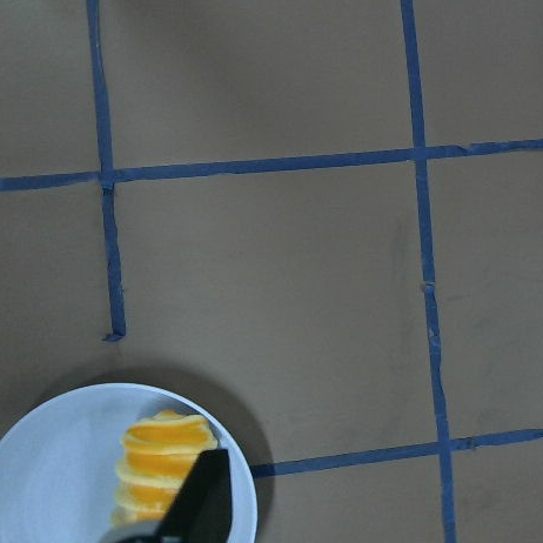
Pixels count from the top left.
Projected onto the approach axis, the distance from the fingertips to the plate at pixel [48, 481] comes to 0.24 meters.
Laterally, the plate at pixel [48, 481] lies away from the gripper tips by 0.24 meters left.
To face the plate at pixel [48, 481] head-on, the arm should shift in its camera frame down.
